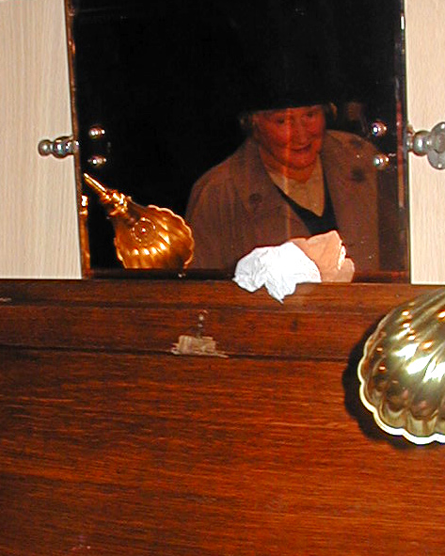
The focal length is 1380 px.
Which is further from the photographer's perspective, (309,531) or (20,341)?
(20,341)

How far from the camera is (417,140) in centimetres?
218

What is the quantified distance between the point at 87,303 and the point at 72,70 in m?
0.50

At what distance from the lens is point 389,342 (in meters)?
1.44

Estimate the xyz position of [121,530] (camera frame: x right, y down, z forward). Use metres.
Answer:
(-0.15, 0.37, 2.02)

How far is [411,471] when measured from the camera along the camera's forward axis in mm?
1836

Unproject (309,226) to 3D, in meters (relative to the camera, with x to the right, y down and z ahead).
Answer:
(0.14, -0.08, 2.16)

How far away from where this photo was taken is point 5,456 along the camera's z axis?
218cm

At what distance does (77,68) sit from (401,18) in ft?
2.04

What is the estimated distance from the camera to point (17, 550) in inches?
82.4

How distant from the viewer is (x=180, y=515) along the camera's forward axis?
198cm

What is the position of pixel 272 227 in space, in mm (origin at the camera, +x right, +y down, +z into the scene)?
(78, -79, 2194)

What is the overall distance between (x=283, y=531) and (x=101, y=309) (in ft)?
1.59

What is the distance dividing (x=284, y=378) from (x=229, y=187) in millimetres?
403

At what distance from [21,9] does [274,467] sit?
113cm

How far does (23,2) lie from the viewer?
2.64 metres

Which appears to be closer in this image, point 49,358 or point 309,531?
point 309,531

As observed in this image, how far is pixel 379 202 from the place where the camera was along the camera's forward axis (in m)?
2.13

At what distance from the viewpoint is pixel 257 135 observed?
2212mm

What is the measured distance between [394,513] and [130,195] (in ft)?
2.73
